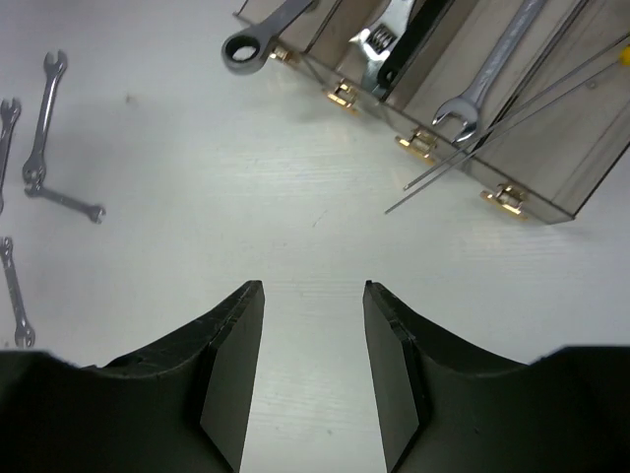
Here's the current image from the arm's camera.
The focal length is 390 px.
Question: Seen from the wrist camera, if the arm fetches the black-handled adjustable wrench located at (394,40) and brings it back to the gripper's starting point, is the trip out a move to the left?
Answer: No.

Question: If a text caption were centered exactly between the open-end wrench located at (492,69) and the black-handled adjustable wrench located at (394,40), on which side of the caption would the black-handled adjustable wrench located at (394,40) be: right or left?
Answer: Left.

